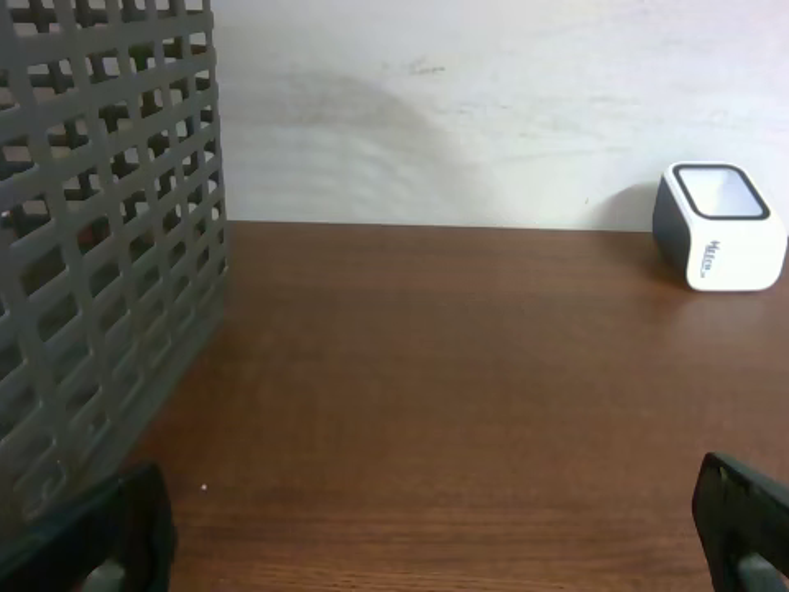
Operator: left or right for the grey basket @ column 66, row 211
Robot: left
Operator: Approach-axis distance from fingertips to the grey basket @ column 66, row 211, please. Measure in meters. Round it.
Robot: ~0.15 m
